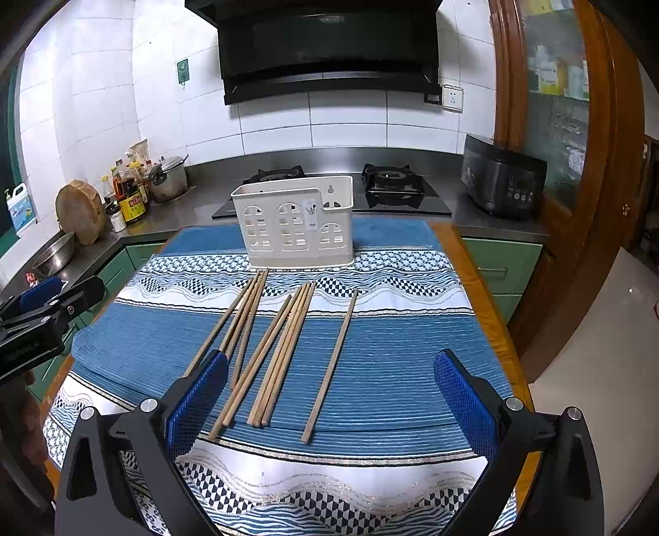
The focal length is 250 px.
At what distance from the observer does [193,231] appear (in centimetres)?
63.3

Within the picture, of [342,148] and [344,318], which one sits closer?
[344,318]

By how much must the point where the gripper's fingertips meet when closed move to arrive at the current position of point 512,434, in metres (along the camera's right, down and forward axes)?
(0.053, 0.008, -0.081)

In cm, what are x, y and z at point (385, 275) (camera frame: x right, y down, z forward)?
(9.1, -0.9, 40.0)

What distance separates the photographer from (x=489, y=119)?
80.3 centimetres

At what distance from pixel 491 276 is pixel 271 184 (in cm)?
70.4

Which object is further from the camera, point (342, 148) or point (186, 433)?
point (342, 148)

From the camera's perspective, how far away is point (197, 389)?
7.7cm

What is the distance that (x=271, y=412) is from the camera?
0.237 m

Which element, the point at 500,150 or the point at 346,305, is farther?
the point at 500,150

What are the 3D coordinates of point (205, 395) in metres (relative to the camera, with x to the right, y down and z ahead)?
(-0.048, 0.045, 0.083)

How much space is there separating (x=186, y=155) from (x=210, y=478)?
4.448 ft

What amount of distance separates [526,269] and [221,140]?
1378 millimetres

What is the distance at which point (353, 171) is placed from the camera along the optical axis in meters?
1.038

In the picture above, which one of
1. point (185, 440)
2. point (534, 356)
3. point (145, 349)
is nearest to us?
point (185, 440)

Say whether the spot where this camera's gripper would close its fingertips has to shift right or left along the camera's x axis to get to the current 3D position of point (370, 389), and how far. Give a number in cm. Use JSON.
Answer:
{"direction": "right", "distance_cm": 4.4}

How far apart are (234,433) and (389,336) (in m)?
0.218

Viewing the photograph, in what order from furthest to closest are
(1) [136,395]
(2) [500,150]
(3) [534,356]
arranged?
(3) [534,356]
(2) [500,150]
(1) [136,395]

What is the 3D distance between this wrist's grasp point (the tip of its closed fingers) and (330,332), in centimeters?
19.7

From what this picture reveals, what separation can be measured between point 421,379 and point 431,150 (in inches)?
41.01

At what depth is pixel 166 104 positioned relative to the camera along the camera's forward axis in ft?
2.825

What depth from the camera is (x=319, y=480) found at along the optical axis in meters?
0.181

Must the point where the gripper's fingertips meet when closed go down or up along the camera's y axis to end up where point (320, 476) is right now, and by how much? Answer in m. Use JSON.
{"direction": "down", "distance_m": 0.146}

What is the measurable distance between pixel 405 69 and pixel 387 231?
760 mm

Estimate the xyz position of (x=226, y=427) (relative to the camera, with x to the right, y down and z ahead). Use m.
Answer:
(-0.110, 0.159, 0.225)

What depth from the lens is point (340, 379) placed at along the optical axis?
0.268 m

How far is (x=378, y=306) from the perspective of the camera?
1.152 feet
